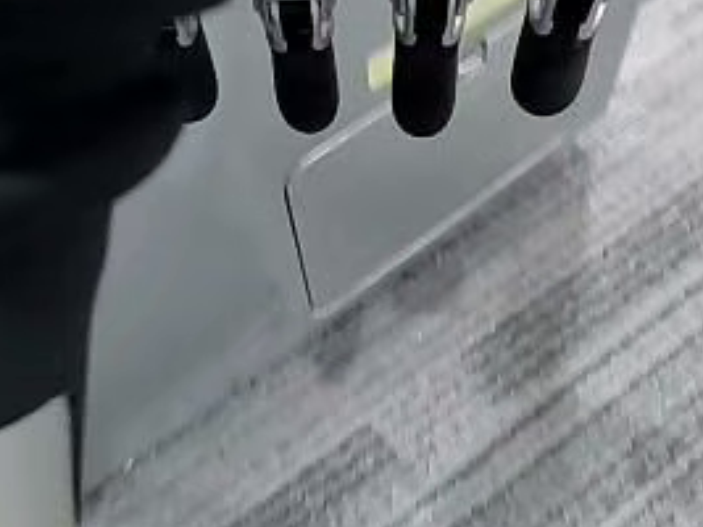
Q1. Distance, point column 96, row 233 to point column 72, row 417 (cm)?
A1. 2.3 centimeters or so.

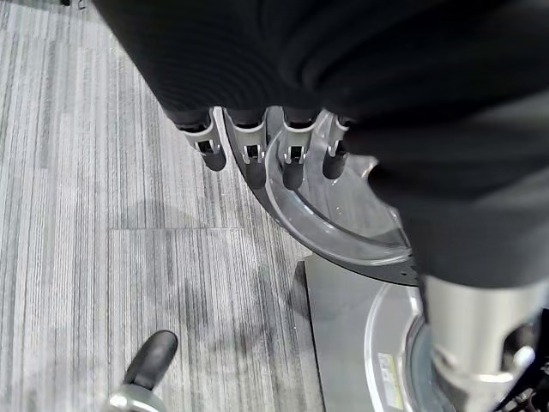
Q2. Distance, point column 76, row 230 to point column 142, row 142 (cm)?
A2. 24.9 centimeters or so.

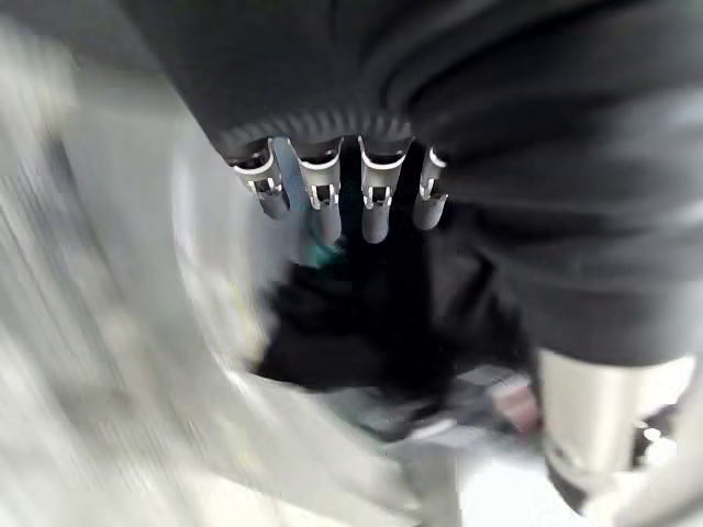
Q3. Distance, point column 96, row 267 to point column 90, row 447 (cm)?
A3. 23.4 centimeters or so.

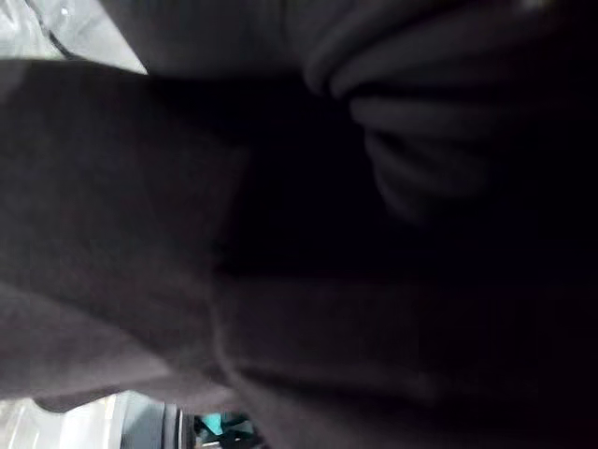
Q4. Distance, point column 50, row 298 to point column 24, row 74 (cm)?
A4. 7.5 centimeters or so.

